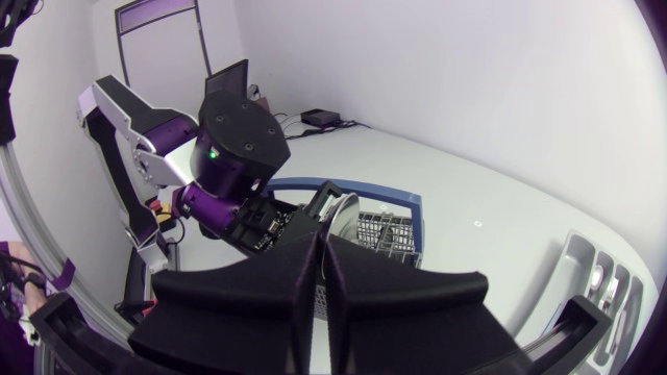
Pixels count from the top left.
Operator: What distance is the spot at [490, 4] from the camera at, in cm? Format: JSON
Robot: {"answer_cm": 38.8}
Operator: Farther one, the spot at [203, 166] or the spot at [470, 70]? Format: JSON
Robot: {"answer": "spot at [470, 70]"}
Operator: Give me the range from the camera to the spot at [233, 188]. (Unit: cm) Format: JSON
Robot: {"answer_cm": 17.6}
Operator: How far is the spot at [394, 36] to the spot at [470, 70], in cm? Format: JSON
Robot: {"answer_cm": 32.6}
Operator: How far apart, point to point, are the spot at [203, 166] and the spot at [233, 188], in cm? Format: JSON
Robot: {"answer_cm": 3.0}
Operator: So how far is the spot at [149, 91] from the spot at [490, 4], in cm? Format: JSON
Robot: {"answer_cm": 304.7}
